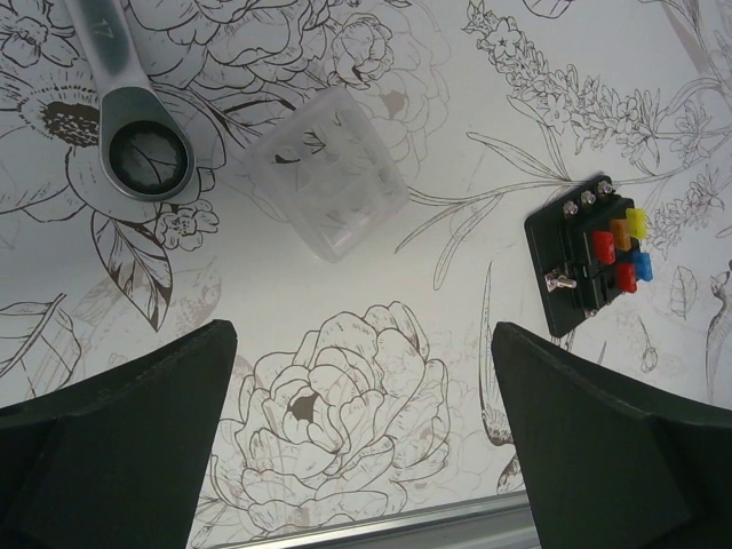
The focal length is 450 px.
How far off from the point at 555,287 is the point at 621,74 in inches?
5.38

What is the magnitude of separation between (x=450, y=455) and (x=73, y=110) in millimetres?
259

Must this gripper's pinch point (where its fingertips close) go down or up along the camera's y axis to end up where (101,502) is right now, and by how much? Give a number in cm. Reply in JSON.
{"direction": "down", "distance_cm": 2.1}

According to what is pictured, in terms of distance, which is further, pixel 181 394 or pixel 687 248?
pixel 687 248

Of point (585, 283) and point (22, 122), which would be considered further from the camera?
point (585, 283)

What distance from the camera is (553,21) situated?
0.791 ft

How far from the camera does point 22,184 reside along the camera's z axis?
0.157m

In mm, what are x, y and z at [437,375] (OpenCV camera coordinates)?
(41, 57, 258)

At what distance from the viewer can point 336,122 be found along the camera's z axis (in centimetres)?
20.1

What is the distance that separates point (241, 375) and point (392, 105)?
14.5cm

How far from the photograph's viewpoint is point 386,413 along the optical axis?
0.247m

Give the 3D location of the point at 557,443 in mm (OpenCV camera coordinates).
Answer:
(43, 37, 100)

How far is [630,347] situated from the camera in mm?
334

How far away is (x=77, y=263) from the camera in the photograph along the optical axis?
16.9 cm

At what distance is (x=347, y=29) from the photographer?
0.639 feet

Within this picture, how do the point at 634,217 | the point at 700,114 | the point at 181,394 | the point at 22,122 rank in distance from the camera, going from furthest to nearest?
1. the point at 700,114
2. the point at 634,217
3. the point at 22,122
4. the point at 181,394

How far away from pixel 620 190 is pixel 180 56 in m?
0.270

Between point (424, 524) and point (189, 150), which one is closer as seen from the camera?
point (189, 150)

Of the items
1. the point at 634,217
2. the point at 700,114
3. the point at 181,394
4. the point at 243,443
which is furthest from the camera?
the point at 700,114

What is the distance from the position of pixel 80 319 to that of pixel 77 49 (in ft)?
0.323

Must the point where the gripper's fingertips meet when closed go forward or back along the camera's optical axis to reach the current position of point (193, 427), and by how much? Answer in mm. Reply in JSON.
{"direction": "back", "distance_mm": 33}

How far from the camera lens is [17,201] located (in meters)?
0.157

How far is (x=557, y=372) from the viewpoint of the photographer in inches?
3.90

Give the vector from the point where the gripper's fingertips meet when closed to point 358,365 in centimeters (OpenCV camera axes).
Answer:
(0.2, 2.9, 8.3)

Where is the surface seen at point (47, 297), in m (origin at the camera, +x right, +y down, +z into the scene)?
(-0.120, 0.008, 0.167)

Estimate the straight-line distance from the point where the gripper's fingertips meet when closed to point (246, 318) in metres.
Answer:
0.071

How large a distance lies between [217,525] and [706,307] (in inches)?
15.67
